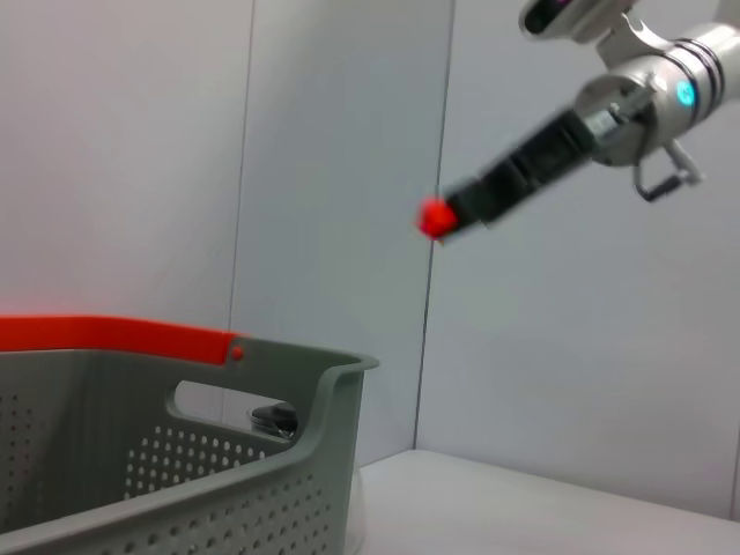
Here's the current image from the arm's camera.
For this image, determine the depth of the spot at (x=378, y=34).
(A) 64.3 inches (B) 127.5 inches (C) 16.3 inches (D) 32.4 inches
D
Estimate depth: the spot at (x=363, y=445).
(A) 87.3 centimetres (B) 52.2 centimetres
A
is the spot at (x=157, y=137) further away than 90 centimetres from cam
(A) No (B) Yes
A
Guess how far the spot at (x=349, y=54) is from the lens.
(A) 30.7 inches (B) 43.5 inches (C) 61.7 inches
A
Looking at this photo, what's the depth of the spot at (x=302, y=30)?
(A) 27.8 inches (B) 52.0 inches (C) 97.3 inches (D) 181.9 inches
A
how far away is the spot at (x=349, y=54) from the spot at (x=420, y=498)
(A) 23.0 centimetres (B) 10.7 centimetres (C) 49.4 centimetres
C
